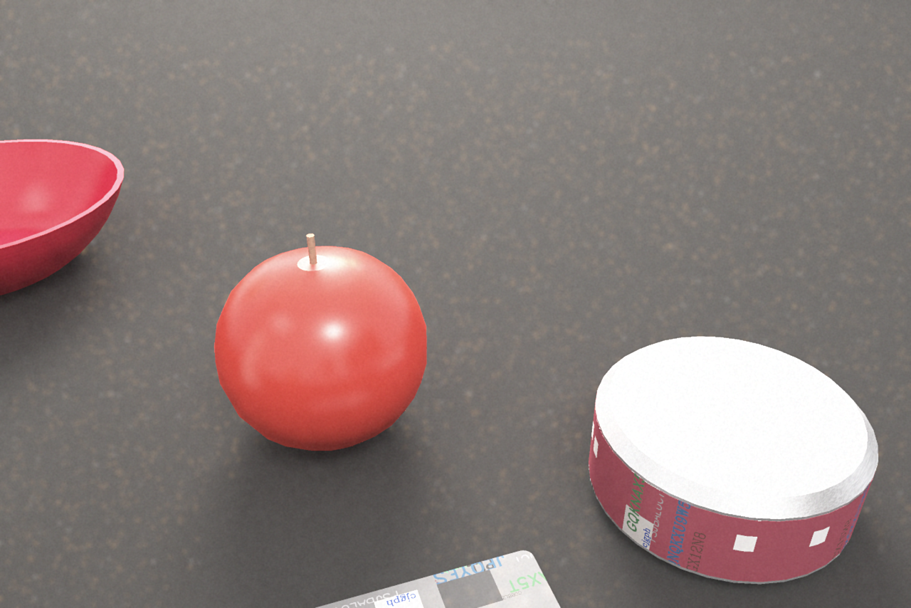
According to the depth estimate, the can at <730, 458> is 22.8 cm from the camera.
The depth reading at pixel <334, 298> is 24.9 cm.
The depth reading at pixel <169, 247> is 41.4 cm.
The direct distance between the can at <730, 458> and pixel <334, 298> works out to 12.8 cm.
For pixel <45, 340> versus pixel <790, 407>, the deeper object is pixel <45, 340>.
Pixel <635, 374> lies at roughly 26.2 cm from the camera.
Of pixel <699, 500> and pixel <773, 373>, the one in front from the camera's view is pixel <699, 500>.
